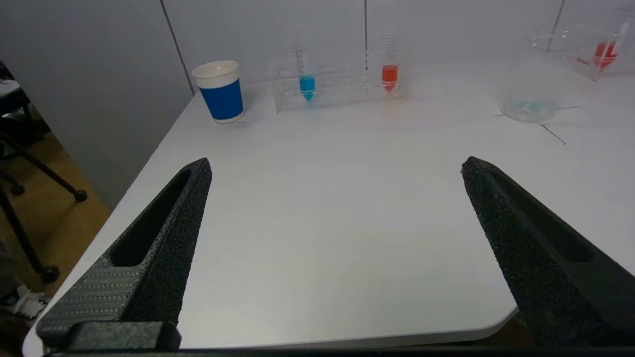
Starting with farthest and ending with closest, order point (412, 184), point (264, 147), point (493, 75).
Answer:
point (493, 75) → point (264, 147) → point (412, 184)

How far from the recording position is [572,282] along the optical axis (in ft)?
0.22

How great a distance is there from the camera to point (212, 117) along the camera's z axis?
24.12 inches

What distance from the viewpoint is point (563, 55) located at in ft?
2.11

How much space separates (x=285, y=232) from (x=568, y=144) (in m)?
0.39

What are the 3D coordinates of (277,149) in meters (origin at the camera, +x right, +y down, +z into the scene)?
(-0.057, -0.040, 0.491)

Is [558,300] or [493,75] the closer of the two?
[558,300]

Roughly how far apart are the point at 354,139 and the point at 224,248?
0.25m

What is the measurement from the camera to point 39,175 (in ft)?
6.85

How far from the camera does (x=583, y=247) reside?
77 mm

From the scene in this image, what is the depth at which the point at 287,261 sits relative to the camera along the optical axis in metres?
0.32

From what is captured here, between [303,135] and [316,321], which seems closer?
[316,321]

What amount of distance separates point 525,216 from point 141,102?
89.5cm

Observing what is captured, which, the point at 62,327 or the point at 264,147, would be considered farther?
the point at 264,147

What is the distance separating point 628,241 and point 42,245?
213.2 cm

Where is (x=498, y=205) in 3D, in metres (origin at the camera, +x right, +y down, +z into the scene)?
(0.057, 0.009, 0.098)

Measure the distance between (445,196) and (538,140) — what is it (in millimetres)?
185

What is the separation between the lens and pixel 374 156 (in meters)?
0.45

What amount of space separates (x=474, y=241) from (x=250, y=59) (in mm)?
599

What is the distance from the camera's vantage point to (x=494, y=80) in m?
0.61

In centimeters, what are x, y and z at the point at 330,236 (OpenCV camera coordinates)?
(1.7, 6.4, 34.1)

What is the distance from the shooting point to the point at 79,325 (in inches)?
2.38

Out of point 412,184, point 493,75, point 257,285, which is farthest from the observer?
point 493,75
